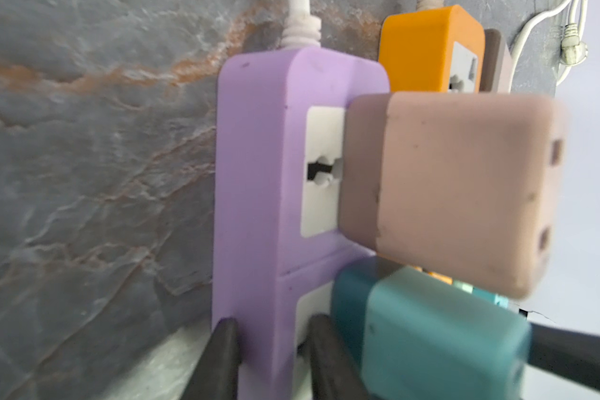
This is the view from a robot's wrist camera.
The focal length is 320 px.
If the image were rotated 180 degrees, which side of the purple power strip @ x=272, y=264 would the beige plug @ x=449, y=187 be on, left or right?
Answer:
left
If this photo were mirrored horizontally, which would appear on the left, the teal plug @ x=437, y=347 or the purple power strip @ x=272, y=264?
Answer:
the teal plug
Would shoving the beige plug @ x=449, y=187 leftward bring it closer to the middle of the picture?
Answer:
yes
